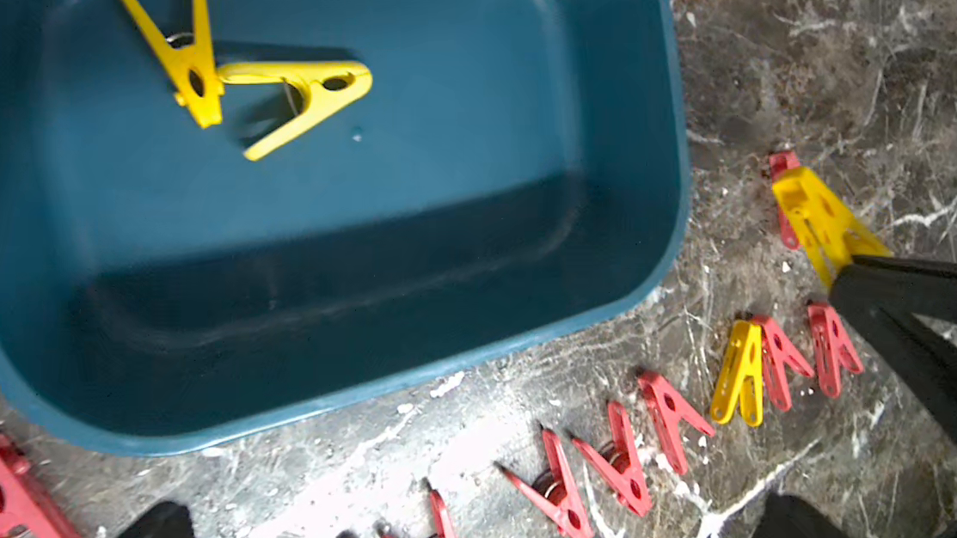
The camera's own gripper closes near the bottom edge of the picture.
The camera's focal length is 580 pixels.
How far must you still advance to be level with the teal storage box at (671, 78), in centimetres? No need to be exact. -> 17 cm
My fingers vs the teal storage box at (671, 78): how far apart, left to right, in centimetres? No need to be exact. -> 8 cm right
